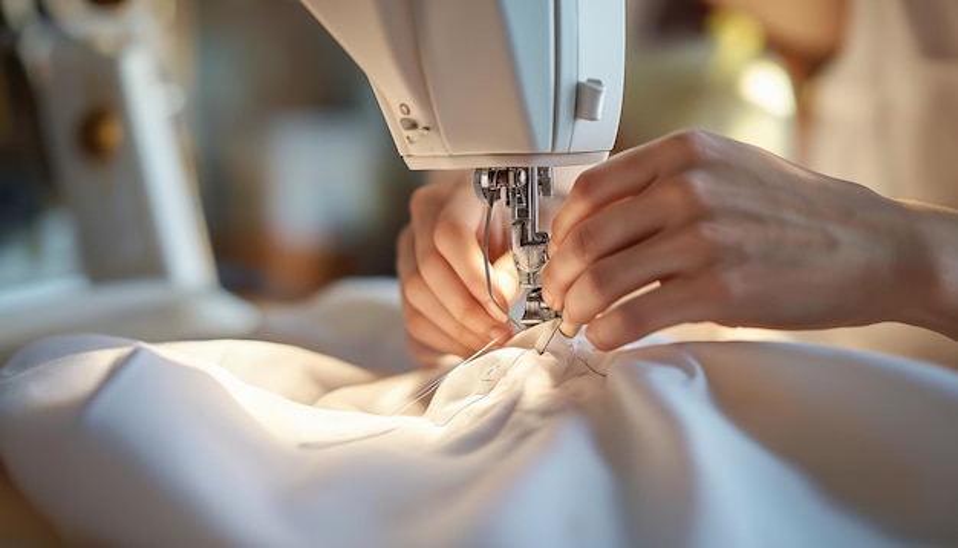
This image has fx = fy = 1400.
The metal machine part at pixel (522, 227) and the surface at (19, 455): which of them is farther from the lens? Answer in JSON.

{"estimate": "metal machine part at pixel (522, 227)"}

the depth at the surface at (637, 267)? In millimeters, please. Answer in JSON.

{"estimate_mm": 477}

Please determine how far apart the surface at (741, 277) and the metal machine part at pixel (522, 227) are. In millimeters, please. Answer in JSON.

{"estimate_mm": 94}

What depth would a depth sensor at the camera report for the surface at (556, 68)? In millimeters, please. Answer in JSON.

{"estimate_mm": 502}

Give the depth of the surface at (741, 277) relative to the camera. In millimeters, please. Answer in JSON.

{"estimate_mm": 475}

